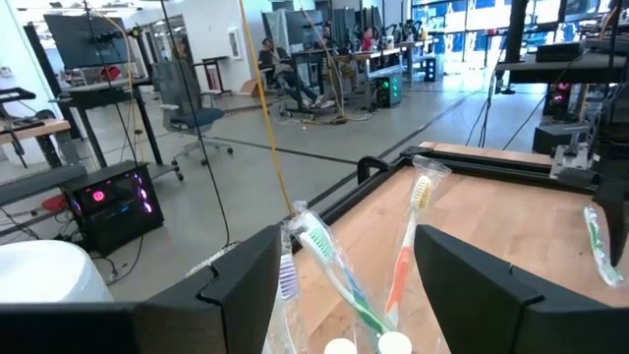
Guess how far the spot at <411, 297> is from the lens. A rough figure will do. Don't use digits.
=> thirty-eight centimetres
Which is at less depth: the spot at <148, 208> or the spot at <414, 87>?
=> the spot at <148, 208>
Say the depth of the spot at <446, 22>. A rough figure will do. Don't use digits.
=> four hundred eighty-seven centimetres
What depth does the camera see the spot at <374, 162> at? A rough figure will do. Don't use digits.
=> seventy centimetres
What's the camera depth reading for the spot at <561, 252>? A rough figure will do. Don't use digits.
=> forty-two centimetres
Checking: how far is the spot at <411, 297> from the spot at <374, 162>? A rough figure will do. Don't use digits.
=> thirty-seven centimetres
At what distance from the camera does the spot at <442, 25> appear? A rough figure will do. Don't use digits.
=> four hundred eighty-nine centimetres
